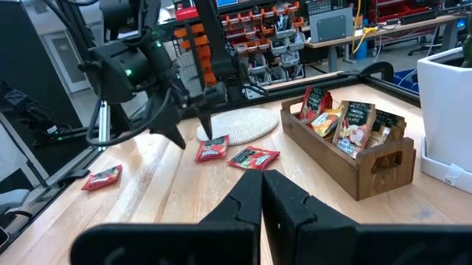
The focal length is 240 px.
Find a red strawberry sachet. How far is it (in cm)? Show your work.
Position in the image: (214, 147)
Edges: (197, 151), (227, 146)
Span in pixels = √((227 − 197)² + (151 − 146)²) = 30 px
Physical span ≈ 6.2 cm
Distance = focal length × physical span / span in pixels = 240 × 6.2 / 30 = 49.6 cm
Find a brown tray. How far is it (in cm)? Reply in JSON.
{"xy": [376, 173], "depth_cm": 28.6}
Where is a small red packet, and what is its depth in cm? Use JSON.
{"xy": [100, 179], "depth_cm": 45.1}
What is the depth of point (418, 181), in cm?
30.5
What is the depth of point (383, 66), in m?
0.680
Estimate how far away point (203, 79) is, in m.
2.631
